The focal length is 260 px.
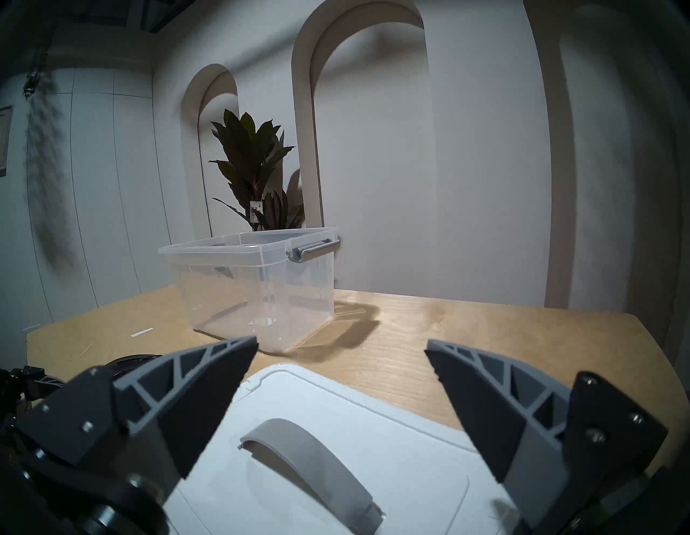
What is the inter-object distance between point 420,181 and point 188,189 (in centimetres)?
202.4

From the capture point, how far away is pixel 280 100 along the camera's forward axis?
5.107ft

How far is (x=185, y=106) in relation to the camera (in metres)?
2.100

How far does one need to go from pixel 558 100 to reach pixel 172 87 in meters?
2.896

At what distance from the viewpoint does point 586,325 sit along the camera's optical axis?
338 millimetres

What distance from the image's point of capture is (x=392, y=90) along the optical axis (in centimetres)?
140.5

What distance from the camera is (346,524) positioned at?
0.408 ft

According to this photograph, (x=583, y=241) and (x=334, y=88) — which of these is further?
(x=334, y=88)

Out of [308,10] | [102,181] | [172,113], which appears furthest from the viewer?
[172,113]

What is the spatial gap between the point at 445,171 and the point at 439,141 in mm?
147

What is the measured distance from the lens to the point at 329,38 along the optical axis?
150.2 centimetres

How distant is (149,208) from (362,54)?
2.294 m

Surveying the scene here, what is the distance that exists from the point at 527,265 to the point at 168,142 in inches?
116.11

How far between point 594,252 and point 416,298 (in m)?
1.260

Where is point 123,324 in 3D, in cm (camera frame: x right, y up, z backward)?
(-48.9, -13.3, -52.4)

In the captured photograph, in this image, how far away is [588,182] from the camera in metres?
1.062

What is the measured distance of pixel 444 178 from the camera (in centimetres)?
123.5

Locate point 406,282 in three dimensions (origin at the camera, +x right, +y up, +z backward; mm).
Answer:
(406, -107, -1629)

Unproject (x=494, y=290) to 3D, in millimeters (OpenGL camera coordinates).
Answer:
(753, -123, -1240)

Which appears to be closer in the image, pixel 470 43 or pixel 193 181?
pixel 470 43

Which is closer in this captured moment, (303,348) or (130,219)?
(303,348)

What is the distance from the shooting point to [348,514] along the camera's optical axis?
0.128 metres

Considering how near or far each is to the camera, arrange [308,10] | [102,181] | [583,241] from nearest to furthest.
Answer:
[583,241], [308,10], [102,181]
